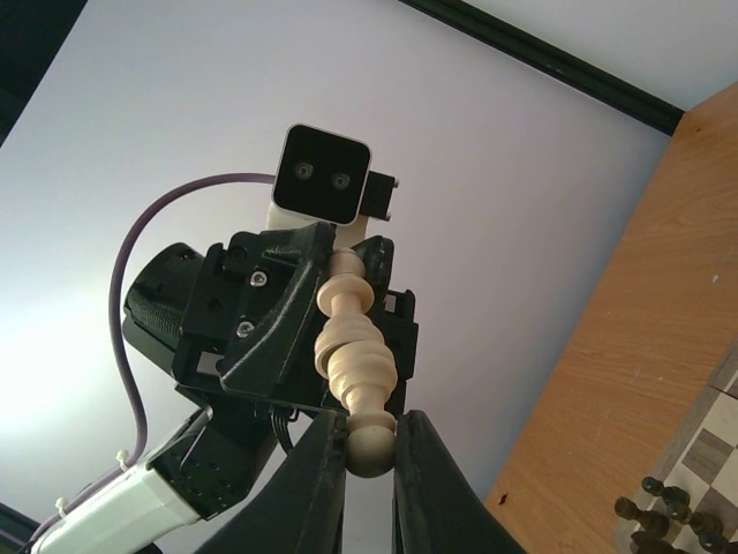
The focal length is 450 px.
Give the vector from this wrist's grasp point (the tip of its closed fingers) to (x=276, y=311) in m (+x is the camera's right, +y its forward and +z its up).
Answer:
(-0.031, 0.049, 0.021)

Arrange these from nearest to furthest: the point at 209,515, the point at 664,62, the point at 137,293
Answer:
the point at 137,293, the point at 209,515, the point at 664,62

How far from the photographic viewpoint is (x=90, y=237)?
28.69 inches

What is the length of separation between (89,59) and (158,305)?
2.322ft

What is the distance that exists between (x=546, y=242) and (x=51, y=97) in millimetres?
845

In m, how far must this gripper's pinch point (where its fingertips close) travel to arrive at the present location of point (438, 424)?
0.642

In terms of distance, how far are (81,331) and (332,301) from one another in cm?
75.7

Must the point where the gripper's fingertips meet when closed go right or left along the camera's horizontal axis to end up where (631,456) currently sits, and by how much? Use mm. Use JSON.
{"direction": "right", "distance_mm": 240}

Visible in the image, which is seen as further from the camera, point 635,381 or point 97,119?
point 97,119

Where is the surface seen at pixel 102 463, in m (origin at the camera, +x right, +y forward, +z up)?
(-0.426, 0.714, -0.301)

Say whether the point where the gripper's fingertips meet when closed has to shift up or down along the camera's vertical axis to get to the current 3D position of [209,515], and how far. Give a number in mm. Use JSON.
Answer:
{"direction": "down", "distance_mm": 127}

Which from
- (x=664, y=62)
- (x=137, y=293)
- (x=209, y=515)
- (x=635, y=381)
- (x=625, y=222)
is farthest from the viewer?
(x=625, y=222)

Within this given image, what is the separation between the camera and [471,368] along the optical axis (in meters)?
0.702

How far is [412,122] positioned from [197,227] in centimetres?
38.2

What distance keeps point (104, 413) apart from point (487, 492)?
617mm

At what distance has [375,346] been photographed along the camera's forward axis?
0.341ft

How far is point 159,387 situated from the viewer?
0.698 metres

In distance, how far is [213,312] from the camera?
19.6 cm

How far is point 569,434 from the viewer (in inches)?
20.63

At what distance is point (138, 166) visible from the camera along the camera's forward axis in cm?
73.3

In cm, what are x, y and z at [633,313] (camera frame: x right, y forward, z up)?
(30.9, 52.2, -4.5)

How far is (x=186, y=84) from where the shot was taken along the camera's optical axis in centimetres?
73.9

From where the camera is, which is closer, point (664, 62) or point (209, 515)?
point (209, 515)

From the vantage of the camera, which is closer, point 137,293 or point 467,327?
point 137,293

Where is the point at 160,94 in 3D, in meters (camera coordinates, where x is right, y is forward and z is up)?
(-0.343, 0.739, 0.298)

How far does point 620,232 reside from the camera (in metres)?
0.710

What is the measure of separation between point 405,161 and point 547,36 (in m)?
0.290
